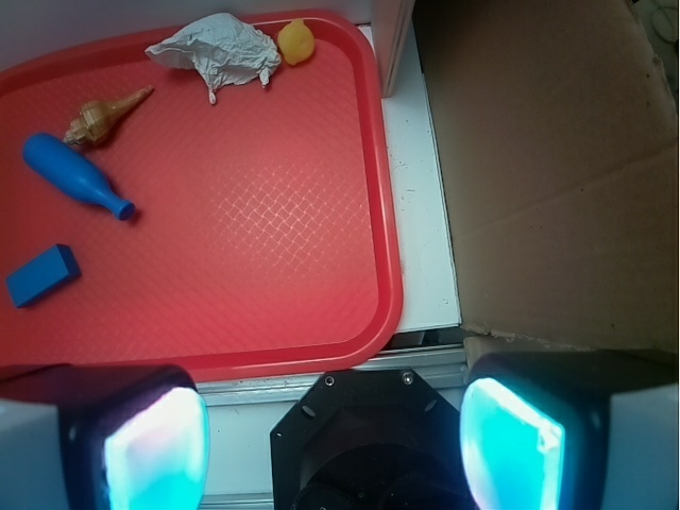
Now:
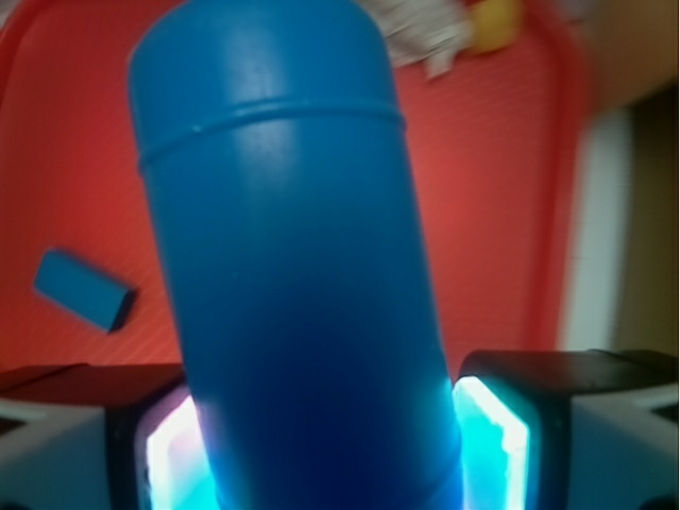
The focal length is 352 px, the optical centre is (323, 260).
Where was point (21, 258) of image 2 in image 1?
out of view
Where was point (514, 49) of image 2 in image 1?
[318, 57]
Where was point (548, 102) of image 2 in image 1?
[348, 89]
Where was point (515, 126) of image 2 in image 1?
[328, 112]
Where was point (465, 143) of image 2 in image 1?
[292, 131]
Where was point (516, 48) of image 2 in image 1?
[319, 56]
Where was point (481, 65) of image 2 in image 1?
[295, 74]
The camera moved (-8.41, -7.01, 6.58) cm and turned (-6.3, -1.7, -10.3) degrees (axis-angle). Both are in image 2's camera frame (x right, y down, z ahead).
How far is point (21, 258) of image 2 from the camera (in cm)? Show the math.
Match in image 1: out of view, so can't triangulate
Depth by eye: about 23.0 cm
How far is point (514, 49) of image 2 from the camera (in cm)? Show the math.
Match in image 1: (318, 57)
Lens distortion: too large to triangulate
Depth by eye: about 21.3 cm
